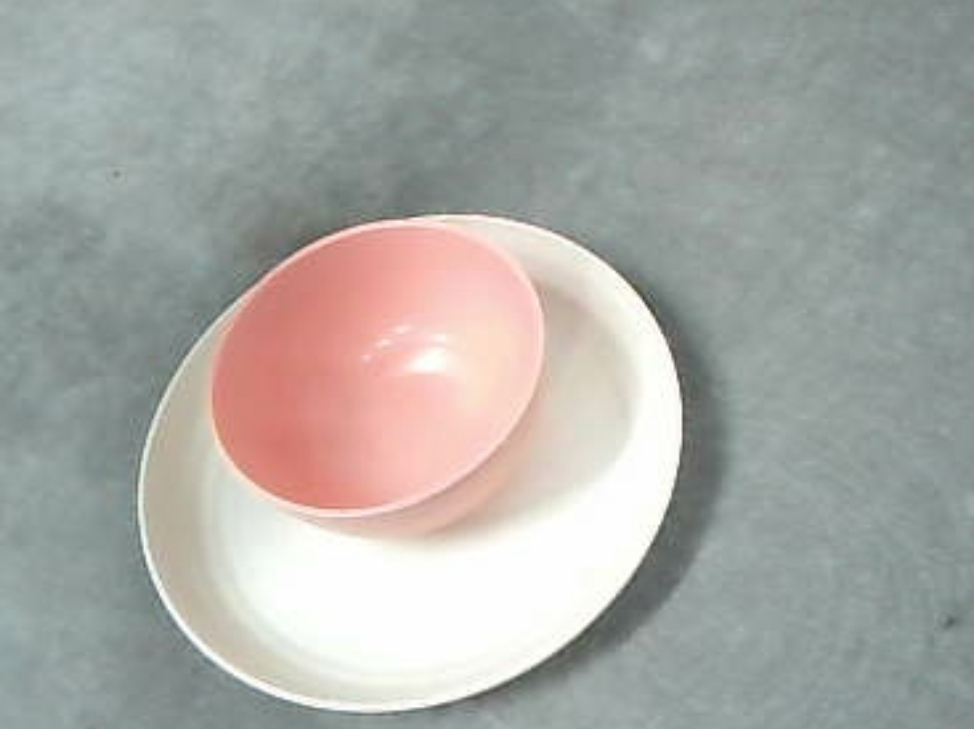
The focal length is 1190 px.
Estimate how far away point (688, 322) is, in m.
0.452
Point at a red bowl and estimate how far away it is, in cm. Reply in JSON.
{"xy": [375, 372], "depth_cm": 45.6}
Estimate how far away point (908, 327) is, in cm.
42.8
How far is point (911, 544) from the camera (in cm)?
39.1
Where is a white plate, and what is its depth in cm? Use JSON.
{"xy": [577, 473], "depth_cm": 42.5}
